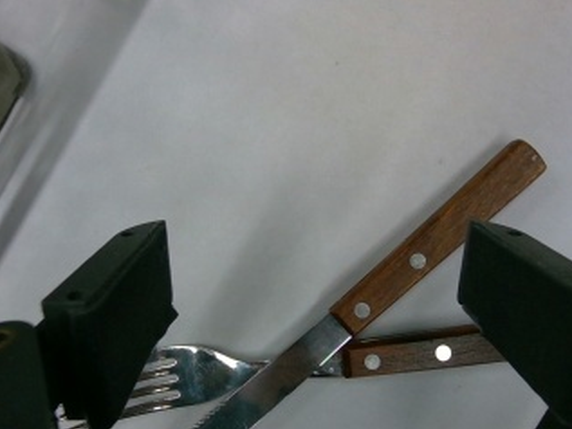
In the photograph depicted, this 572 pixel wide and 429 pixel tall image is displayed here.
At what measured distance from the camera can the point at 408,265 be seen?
5.72 inches

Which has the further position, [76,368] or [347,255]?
[347,255]

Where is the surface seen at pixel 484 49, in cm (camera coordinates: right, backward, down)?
(7.9, -15.4, -6.5)

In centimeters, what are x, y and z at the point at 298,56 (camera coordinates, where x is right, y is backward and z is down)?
(0.5, -15.4, -6.2)

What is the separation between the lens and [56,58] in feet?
0.504

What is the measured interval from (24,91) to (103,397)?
0.449 ft

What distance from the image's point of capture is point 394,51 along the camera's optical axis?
0.154 meters

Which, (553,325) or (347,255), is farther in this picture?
(347,255)

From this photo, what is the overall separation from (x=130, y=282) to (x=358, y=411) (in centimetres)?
11.6

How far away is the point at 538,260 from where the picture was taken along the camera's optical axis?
76 mm

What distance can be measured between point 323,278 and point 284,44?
0.094 meters

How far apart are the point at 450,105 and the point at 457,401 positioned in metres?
0.117

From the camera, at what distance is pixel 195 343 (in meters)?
0.154

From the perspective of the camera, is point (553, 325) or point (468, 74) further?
point (468, 74)

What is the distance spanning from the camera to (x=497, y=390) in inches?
6.06

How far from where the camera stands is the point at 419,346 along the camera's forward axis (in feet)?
0.481

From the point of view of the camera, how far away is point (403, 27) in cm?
15.4

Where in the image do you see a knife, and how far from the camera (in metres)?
[433,237], 0.146 metres

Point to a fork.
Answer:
(406, 352)
